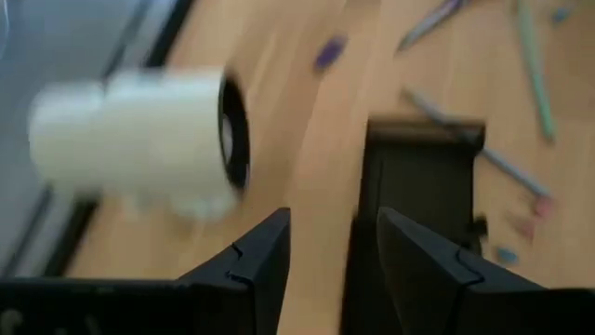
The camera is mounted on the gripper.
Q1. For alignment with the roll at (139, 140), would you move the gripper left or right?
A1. Left

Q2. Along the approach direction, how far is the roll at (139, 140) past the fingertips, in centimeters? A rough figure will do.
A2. Around 12 cm

